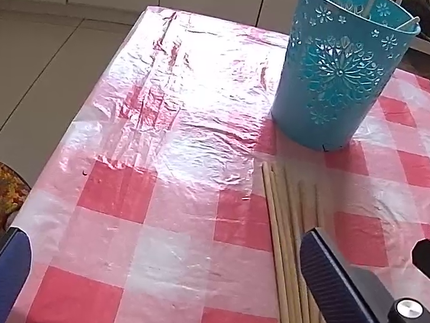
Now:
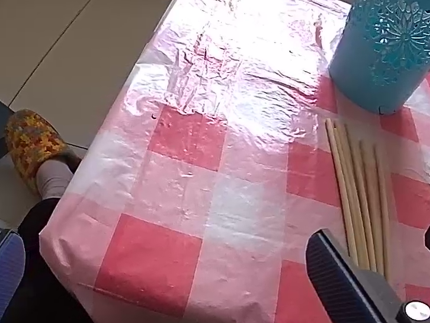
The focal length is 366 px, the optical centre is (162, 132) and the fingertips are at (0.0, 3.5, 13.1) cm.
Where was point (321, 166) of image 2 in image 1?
[253, 212]
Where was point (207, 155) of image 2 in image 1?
[134, 208]
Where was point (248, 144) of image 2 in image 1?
[176, 195]
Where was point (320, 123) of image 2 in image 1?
[256, 167]
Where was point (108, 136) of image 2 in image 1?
[40, 194]
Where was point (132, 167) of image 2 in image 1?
[61, 222]
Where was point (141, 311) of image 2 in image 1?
out of view
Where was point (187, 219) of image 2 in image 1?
[110, 270]
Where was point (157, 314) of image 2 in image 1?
out of view
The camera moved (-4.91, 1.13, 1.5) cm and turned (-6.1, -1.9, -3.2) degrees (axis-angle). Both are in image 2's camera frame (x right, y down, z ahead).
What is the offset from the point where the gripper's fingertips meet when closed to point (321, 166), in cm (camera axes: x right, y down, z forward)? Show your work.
Same point in image 1: (253, 212)
Lens distortion: too large to triangulate
Depth ≈ 28.6 cm
Right of the camera ≈ 13.3 cm
Down from the camera ≈ 2.9 cm
From the fingertips = (right, down, depth) - fingertips = (13.3, 2.9, 28.6) - (0.0, 3.5, 13.1) = (13.3, -0.6, 15.5) cm
Is that point where the fingertips would close? no
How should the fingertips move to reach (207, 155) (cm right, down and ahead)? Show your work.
Same point in image 1: (134, 208)
Lens distortion: small
With the camera's turn undone = (134, 208) rotated by (6.1, 1.9, 3.2) degrees = (143, 167)
Shift in x = 143 - 207 = -64 px
Pixels from centre = 143 - 162 = -19 px
Depth = (focal length * move right - pixels from centre * move ahead) / shift = (366 * (-4.91) - (-19) * 1.5) / (-64) = (-1797.06 - (-28.5)) / (-64) = -1768.56 / (-64) = 27.6 cm
Right of the camera = (x - centre x) * depth / focal length = (207 - 162) * 27.6 / 366 = 3.4 cm
Down from the camera = (y - centre y) * depth / focal length = (155 - 132) * 27.6 / 366 = 1.7 cm
From the fingertips = (right, down, depth) - fingertips = (3.4, 1.7, 27.6) - (0.0, 3.5, 13.1) = (3.4, -1.8, 14.5) cm
Is that point where the fingertips would close? no
